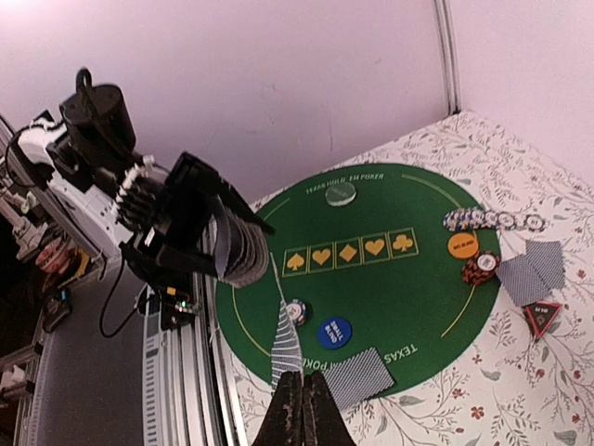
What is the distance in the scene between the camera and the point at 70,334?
588 mm

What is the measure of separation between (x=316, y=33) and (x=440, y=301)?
0.552 meters

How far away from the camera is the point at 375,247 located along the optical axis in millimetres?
501

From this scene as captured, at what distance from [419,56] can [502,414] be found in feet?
2.404

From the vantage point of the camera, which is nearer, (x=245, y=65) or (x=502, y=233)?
(x=502, y=233)

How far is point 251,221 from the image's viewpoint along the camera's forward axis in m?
0.261

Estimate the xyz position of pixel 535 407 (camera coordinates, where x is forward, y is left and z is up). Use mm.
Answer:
(249, -272, -214)

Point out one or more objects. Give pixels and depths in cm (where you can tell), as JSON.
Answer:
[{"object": "orange disc", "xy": [462, 245], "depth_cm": 44.0}, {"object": "card", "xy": [358, 376], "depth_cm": 36.0}, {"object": "striped chip", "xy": [296, 310]}, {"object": "blue disc", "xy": [334, 333], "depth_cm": 41.5}, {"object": "triangular marker", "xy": [544, 318], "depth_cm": 30.8}]

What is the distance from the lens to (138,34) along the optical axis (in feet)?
1.590

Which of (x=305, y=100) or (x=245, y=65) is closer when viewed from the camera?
(x=245, y=65)

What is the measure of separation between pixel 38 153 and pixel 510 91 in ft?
2.904

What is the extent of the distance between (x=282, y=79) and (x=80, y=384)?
76.3cm

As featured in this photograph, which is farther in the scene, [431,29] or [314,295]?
[431,29]

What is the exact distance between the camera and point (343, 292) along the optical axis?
462 millimetres

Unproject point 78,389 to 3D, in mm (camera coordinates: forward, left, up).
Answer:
(465, 441, -337)

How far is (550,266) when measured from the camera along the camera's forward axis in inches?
14.07

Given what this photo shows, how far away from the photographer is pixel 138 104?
571mm

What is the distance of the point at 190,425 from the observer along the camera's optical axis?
0.373 meters
